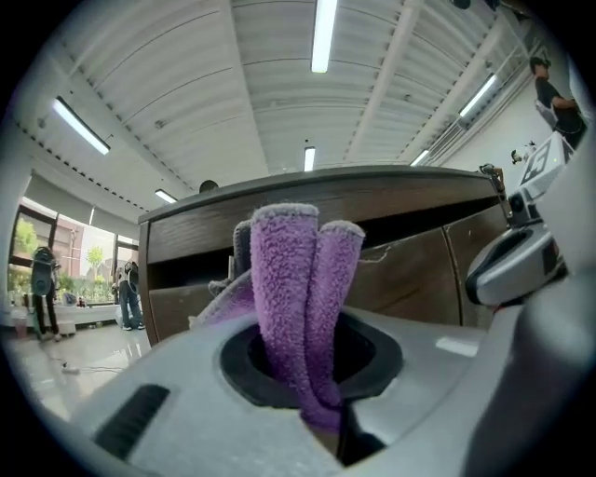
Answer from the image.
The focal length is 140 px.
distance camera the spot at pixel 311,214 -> around 0.08 m
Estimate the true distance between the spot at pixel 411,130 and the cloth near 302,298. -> around 4.08 m
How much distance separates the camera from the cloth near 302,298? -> around 0.08 m
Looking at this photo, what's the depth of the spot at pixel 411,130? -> around 2.25 m
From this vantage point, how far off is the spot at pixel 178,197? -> around 2.67 m
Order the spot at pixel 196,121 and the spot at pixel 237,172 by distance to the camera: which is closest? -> the spot at pixel 196,121
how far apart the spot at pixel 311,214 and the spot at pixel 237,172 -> around 3.31 m
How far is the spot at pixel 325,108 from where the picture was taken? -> around 1.76 m
